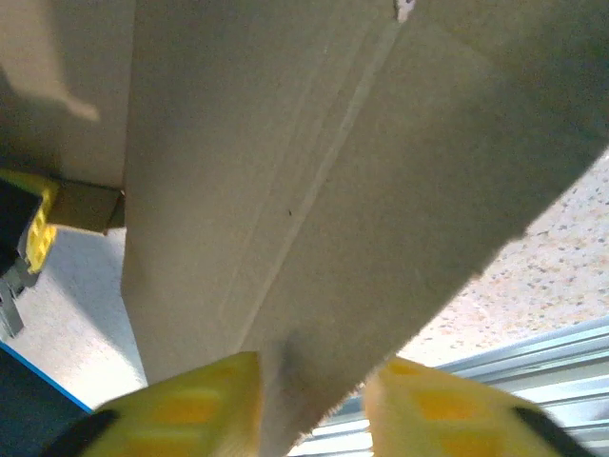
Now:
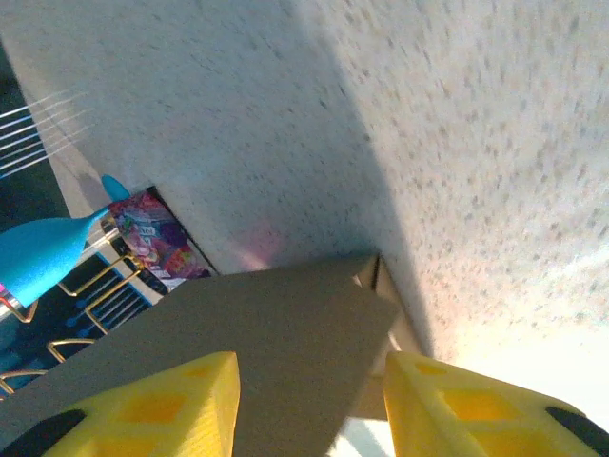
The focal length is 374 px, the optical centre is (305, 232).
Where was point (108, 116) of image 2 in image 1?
out of view
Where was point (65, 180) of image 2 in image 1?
out of view
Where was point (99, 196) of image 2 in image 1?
out of view
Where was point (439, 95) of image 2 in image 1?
out of view
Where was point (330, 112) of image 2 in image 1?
out of view
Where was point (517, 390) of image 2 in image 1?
on the gripper
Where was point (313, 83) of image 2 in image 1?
out of view
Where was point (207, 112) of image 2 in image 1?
out of view
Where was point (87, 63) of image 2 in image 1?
out of view
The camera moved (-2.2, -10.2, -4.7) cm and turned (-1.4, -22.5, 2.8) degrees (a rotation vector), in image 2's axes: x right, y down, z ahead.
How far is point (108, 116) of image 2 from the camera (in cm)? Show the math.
In image 1: out of view, so can't triangulate
Depth ≈ 37.9 cm
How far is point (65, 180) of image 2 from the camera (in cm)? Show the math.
In image 1: out of view, so can't triangulate
Depth ≈ 62.6 cm
